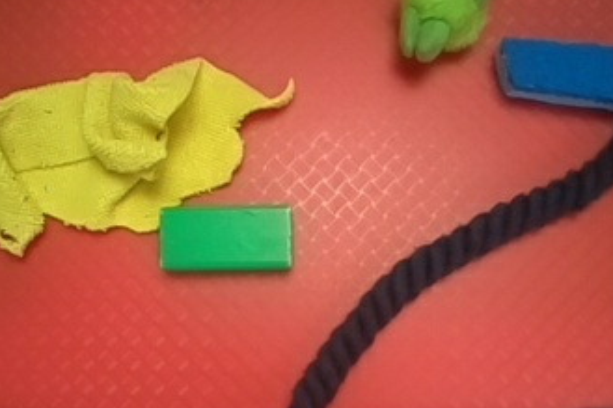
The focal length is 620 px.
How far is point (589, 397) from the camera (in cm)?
28.7
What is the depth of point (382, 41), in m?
0.301
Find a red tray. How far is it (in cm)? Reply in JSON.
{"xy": [92, 354], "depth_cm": 29.1}
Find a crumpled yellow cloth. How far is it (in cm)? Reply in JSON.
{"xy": [92, 148], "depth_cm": 27.0}
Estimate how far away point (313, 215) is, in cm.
29.4
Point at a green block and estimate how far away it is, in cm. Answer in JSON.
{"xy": [226, 237], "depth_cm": 28.2}
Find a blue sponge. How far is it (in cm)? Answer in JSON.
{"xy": [571, 73], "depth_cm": 28.5}
